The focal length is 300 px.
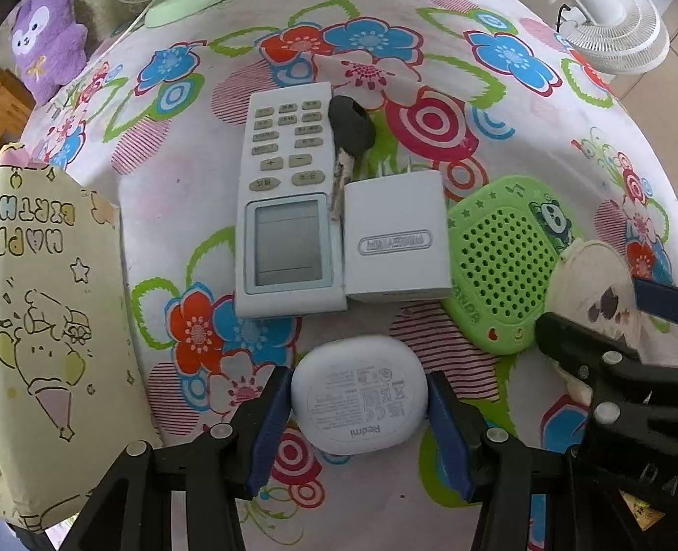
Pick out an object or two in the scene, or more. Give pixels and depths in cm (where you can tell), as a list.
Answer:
- yellow birthday gift bag (36, 327)
- purple plush toy (48, 41)
- flowered tablecloth (451, 69): 15.8 cm
- white air-conditioner remote (287, 210): 12.1 cm
- black-headed key (350, 124): 13.4 cm
- white Mingyuan charger block (395, 237): 10.6 cm

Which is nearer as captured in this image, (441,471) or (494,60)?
(441,471)

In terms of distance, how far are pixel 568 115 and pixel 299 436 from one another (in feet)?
0.87

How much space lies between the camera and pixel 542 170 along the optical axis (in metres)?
0.14

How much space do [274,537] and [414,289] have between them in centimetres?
14.1

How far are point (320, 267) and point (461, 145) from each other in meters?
0.10

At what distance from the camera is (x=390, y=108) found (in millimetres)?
151

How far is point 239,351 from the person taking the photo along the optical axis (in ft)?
0.42

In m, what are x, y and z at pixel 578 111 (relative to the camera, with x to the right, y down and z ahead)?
(0.178, -0.131, 0.148)

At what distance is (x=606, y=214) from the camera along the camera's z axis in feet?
0.42

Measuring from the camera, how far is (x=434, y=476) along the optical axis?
10.9 centimetres

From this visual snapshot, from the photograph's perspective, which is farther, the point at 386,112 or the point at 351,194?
the point at 386,112

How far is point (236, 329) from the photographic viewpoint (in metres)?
0.13

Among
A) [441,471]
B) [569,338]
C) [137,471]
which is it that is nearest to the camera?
[137,471]

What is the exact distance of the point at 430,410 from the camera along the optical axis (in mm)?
100

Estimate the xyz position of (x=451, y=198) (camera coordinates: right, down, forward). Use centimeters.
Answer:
(5.4, -3.9, 13.7)

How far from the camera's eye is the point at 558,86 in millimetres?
154

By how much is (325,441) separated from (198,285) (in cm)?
9.4
